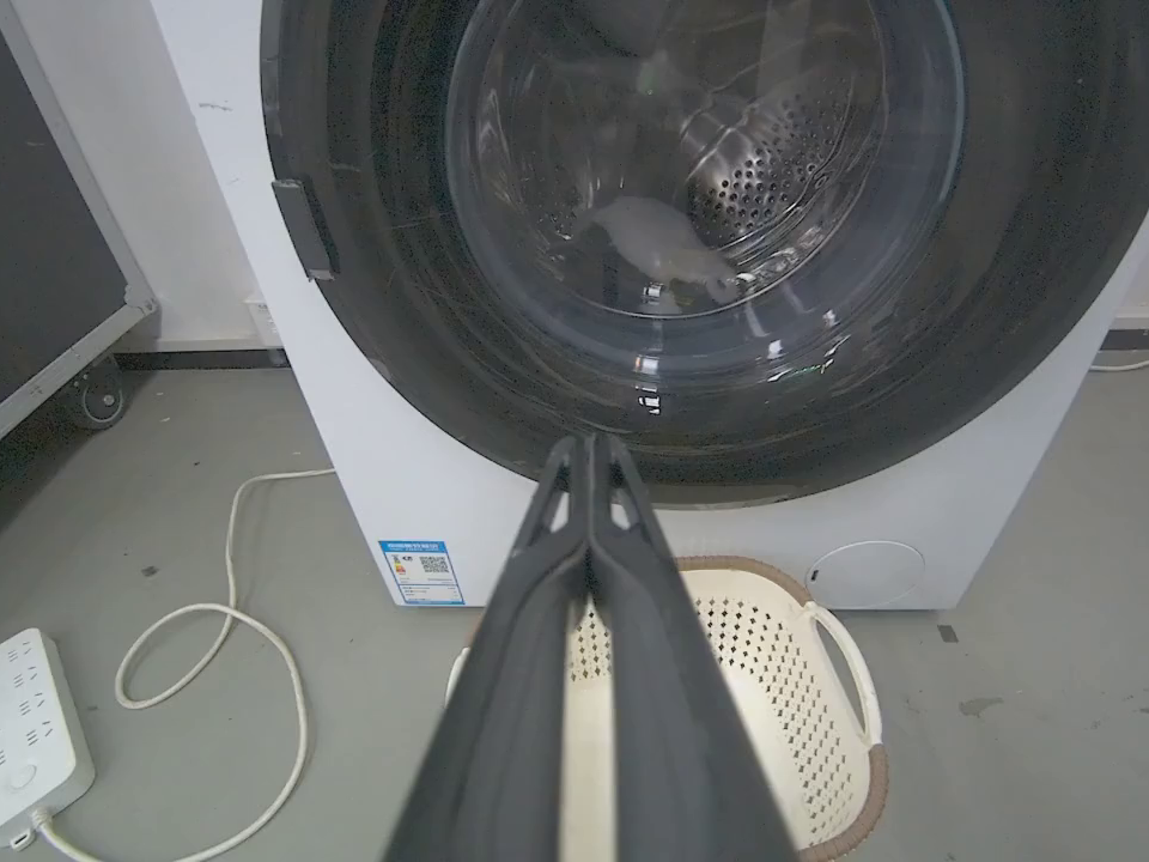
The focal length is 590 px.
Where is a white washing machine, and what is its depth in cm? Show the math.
Pixel: (742, 231)
Opposite edges: (268, 304), (1117, 304)
Span in pixels = 1117 - 268 = 849 px
Actual span ≈ 60.1 cm
Distance from the camera = focal length × actual span / span in pixels = 590 × 60.1 / 849 = 41.8 cm
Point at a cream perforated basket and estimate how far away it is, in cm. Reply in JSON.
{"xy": [818, 744], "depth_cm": 47.5}
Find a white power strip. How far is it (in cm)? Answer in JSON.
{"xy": [30, 774], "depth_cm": 53.2}
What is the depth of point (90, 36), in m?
0.81
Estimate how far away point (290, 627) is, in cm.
68.3
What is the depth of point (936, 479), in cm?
49.8
